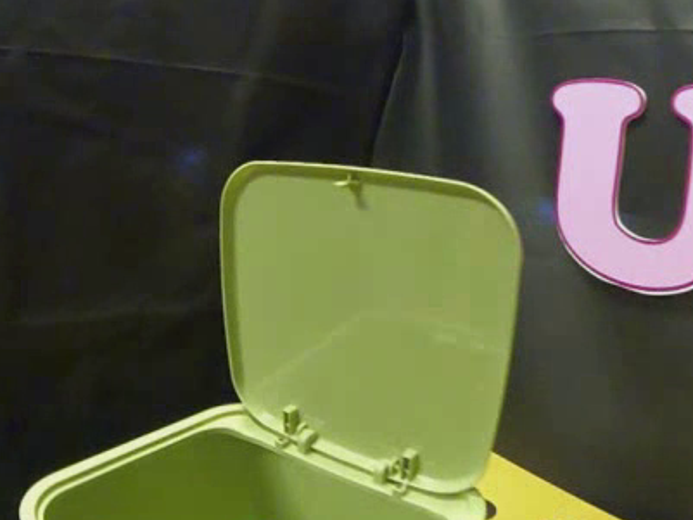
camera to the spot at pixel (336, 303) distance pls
I'd say 31.5 centimeters.
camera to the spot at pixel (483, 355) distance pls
I'd say 26.4 centimeters.
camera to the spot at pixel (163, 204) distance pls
I'd say 83.4 centimeters.
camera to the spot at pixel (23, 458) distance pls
I'd say 70.3 centimeters.
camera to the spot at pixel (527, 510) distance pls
I'd say 67.6 centimeters.
